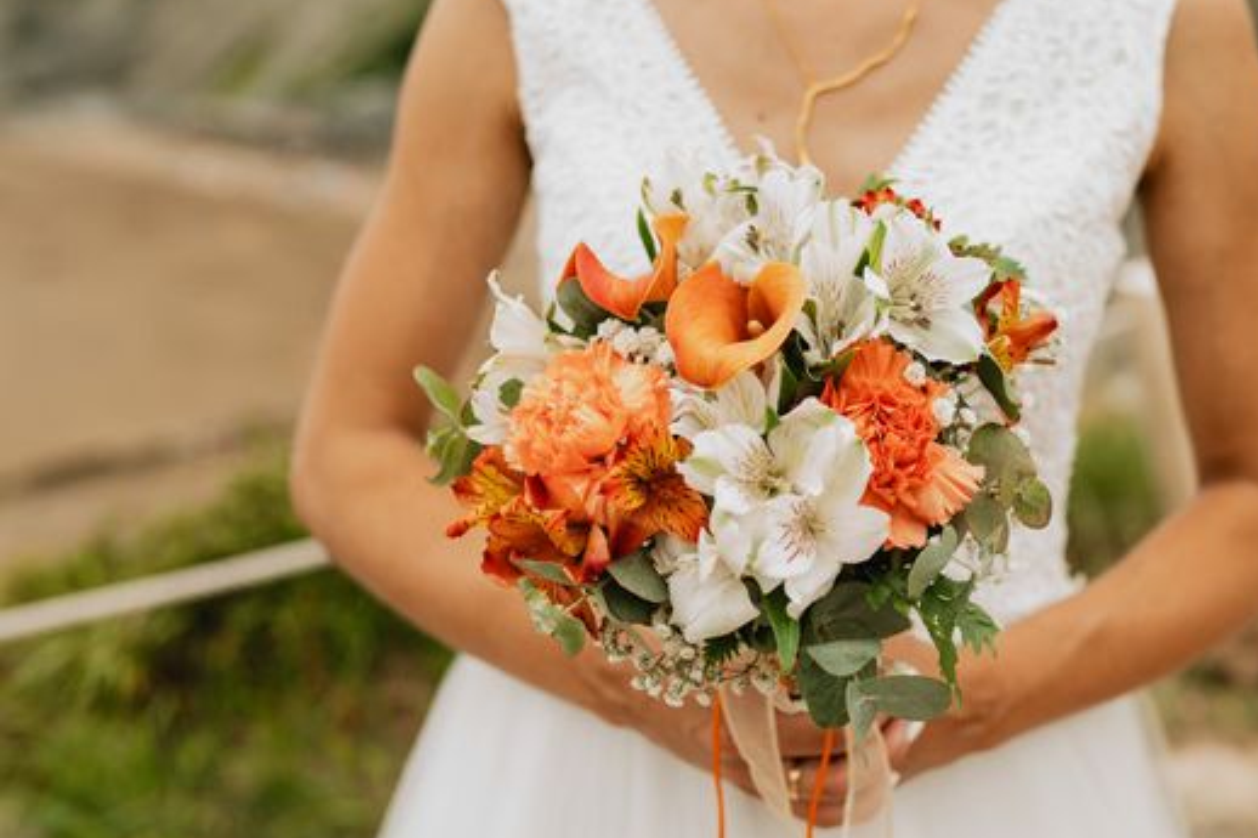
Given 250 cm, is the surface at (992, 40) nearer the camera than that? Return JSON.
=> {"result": true}
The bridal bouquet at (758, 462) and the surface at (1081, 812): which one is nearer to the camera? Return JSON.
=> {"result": "bridal bouquet at (758, 462)"}
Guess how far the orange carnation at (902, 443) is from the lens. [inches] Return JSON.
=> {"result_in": 44.7}
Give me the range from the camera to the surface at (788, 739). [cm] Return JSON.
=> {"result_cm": 130.4}
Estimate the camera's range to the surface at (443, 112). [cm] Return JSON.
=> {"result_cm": 146.0}
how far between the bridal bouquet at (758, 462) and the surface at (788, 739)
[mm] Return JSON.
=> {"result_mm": 222}
